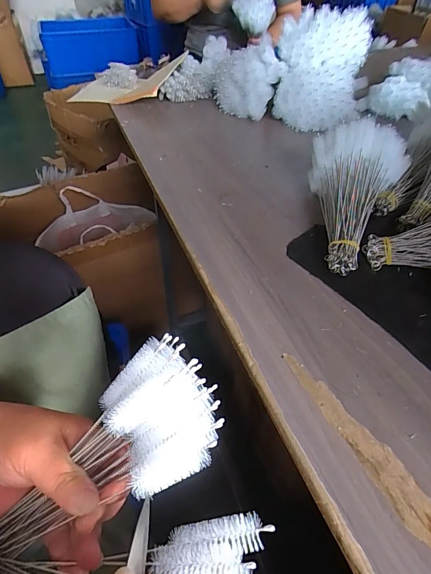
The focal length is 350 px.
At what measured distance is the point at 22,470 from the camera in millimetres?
225

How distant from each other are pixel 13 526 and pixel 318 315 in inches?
11.79

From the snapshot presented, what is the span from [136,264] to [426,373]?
0.722 meters

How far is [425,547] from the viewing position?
0.221m

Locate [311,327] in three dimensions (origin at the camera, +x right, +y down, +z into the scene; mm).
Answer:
(94, 40, 342)

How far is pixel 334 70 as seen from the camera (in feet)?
2.108

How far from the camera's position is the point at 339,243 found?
383 millimetres

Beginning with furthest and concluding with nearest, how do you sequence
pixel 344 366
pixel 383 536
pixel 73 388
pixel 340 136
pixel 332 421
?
pixel 340 136, pixel 73 388, pixel 344 366, pixel 332 421, pixel 383 536

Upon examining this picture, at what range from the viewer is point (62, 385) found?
0.359m

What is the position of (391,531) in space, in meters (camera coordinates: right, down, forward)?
(0.114, 0.159, 0.227)

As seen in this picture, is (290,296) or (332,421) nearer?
(332,421)

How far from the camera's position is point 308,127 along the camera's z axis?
0.688 meters

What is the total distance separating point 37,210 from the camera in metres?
0.960

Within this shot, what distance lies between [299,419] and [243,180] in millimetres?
379

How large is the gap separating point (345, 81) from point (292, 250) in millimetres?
430

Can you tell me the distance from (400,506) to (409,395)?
0.088 m

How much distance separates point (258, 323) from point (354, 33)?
59.8cm

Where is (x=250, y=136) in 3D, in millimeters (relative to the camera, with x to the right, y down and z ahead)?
(67, -291, 675)

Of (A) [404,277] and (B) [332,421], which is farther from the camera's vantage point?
(A) [404,277]

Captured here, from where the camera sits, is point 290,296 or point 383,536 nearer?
point 383,536

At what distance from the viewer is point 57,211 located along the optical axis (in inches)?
38.67

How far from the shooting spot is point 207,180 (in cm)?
54.6

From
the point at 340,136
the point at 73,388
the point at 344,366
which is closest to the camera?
the point at 344,366
